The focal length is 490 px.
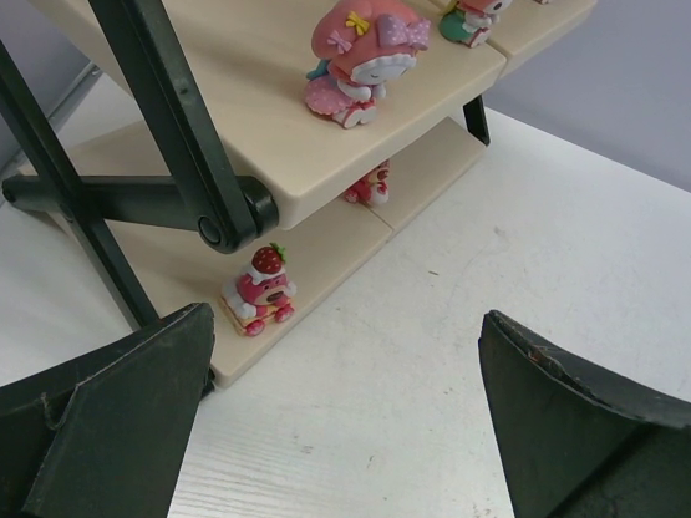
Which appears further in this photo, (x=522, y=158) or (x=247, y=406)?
(x=522, y=158)

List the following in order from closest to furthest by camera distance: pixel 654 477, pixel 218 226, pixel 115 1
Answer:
pixel 654 477
pixel 115 1
pixel 218 226

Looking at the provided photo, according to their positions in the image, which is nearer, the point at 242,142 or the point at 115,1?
the point at 115,1

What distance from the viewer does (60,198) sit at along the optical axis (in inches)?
10.92

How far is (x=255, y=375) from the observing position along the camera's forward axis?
39.1 cm

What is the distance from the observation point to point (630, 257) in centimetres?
65.1

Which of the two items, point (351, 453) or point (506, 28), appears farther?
point (351, 453)

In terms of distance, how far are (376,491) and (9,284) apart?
316mm

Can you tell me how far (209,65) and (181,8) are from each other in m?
0.043

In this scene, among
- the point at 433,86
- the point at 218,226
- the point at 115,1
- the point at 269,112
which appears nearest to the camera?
the point at 115,1

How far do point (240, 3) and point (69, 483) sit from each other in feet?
0.811

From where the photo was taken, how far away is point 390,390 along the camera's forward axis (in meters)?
0.423

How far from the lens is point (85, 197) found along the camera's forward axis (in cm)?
28.0

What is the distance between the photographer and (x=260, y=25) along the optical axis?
0.252m

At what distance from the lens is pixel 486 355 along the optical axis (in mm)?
140

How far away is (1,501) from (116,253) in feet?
0.831

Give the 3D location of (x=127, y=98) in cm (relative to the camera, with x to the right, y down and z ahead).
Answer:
(-22.6, -16.6, 51.2)

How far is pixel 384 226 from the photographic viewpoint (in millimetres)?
495

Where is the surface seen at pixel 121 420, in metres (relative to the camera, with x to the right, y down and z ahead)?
(-0.043, 0.031, 0.095)

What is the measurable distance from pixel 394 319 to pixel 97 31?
33.6cm

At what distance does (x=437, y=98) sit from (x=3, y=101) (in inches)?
8.77

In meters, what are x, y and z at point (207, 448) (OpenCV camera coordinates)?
(-0.098, 0.135, 0.350)

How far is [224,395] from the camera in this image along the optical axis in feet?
1.228
